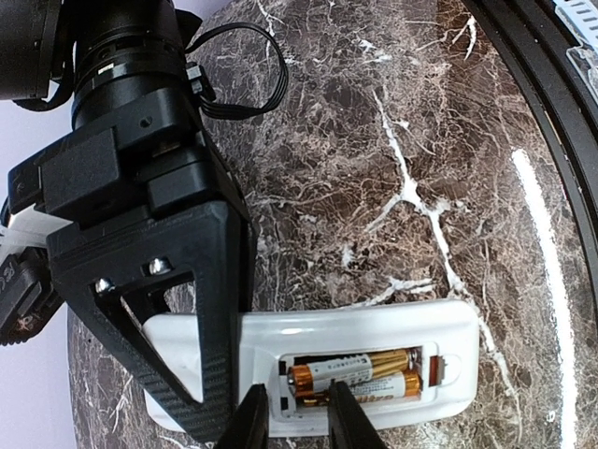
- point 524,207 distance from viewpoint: 0.175 metres.
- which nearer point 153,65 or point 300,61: Point 153,65.
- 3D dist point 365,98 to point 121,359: 0.260 metres.
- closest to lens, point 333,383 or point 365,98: Point 333,383.
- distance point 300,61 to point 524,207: 0.258 metres.
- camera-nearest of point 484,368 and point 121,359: Point 121,359.
